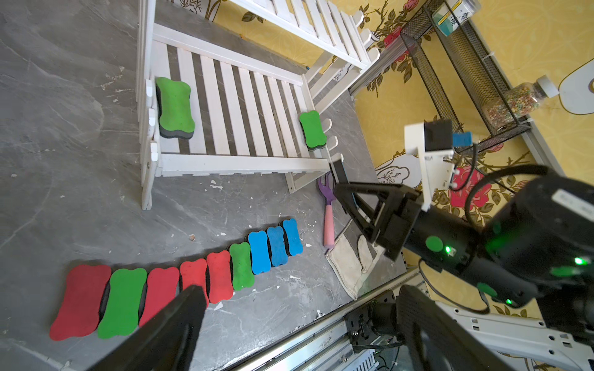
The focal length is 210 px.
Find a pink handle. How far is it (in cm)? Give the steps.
Location: (329, 219)
Opposite edges: (329, 205), (329, 249)
Size in pixels = 249 - 205 = 44 px
Physical size: about 10.5 cm
Depth = focal length * physical size / size in pixels = 210 * 10.5 / 44 = 50.1 cm
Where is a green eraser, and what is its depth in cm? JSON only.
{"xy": [176, 122], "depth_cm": 24.5}
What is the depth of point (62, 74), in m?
0.32
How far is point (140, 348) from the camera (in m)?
0.06
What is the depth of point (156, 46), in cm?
28.6
